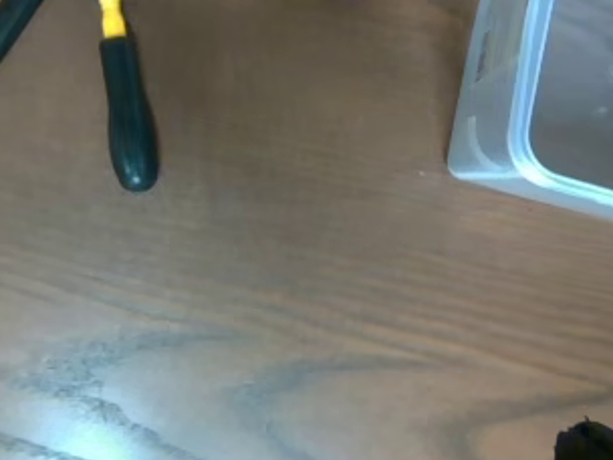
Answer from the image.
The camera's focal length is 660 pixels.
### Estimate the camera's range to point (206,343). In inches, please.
approx. 13.2in

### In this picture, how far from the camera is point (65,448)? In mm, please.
approx. 320mm

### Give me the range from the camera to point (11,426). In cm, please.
approx. 31.5cm

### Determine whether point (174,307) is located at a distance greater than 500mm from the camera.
no

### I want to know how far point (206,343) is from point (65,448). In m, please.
approx. 0.088m

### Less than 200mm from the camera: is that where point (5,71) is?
no

